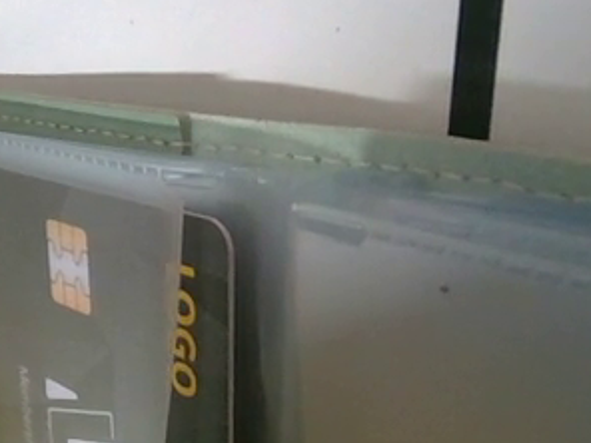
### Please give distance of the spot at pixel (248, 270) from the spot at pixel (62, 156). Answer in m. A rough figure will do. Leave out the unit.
0.03

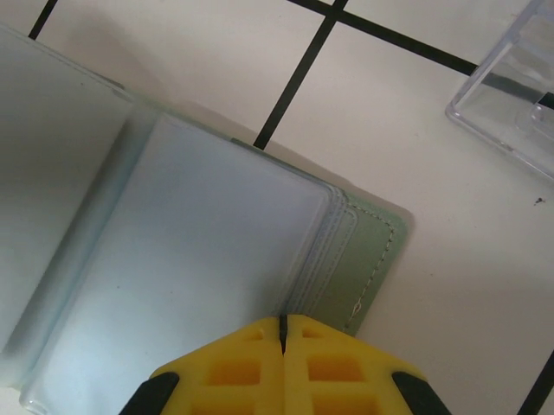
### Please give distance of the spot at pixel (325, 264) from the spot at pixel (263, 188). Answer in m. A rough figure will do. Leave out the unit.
0.03

